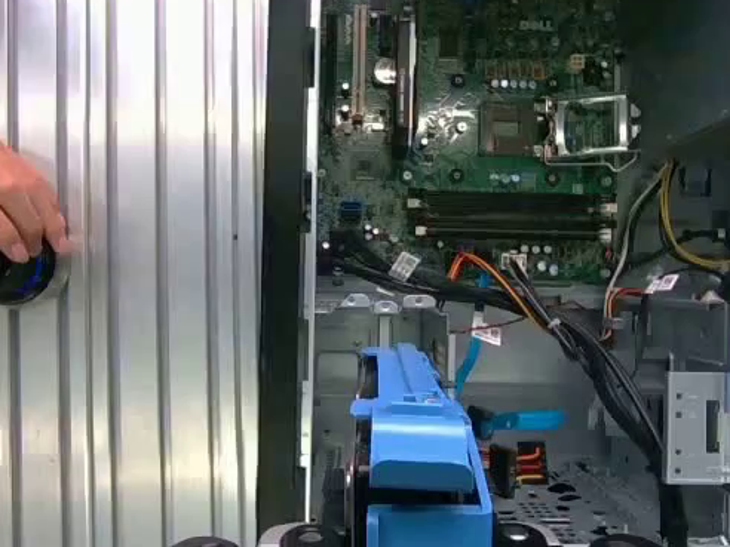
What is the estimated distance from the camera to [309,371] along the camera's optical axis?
31.0 cm

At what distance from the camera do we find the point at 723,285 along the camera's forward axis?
18.13 inches

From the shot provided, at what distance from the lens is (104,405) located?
18.72 inches

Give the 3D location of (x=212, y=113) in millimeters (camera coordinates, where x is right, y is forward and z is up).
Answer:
(-125, 481, 131)

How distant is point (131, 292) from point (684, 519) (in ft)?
1.37

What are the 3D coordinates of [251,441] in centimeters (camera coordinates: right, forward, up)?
(-9.3, 48.0, -13.7)

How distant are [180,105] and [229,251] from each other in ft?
0.41

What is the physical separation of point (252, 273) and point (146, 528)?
225mm

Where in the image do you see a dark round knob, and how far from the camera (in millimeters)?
(5, 269), 427 millimeters

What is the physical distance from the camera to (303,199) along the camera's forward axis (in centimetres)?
30.5

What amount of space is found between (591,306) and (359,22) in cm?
28.8

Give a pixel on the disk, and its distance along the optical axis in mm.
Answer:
[416, 449], 109 mm

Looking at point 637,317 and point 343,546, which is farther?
point 637,317

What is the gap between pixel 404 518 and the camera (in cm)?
10.6

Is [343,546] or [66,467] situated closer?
[343,546]

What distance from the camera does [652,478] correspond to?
405 millimetres

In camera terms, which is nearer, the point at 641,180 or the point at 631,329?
the point at 631,329

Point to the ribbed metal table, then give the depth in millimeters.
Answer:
(147, 280), 477 millimeters

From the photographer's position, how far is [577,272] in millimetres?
465

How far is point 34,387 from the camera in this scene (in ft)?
1.56
